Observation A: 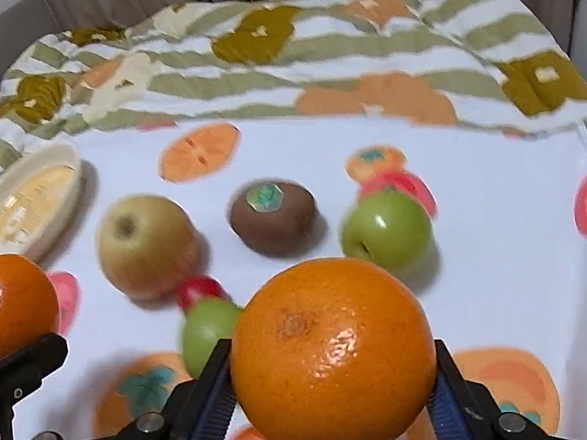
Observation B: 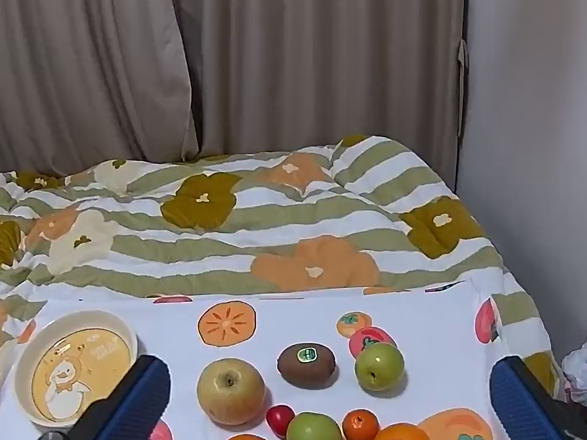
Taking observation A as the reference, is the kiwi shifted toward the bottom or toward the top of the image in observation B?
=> toward the bottom
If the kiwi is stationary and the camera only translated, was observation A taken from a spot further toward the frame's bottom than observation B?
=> yes
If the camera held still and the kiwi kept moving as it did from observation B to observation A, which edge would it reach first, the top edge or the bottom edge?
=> the top edge
